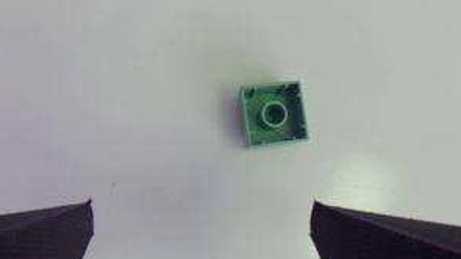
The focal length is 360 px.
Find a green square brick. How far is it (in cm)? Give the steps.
Location: (274, 117)
Opposite edges: (242, 117), (304, 109)
Size in the image = √((304 − 242)² + (117 − 109)²) = 63 px
Physical size ≈ 3.3 cm
Depth = focal length × physical size / size in the image = 360 × 3.3 / 63 = 18.9 cm
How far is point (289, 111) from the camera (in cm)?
18.5
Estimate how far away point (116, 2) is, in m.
0.21
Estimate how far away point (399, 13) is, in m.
0.21
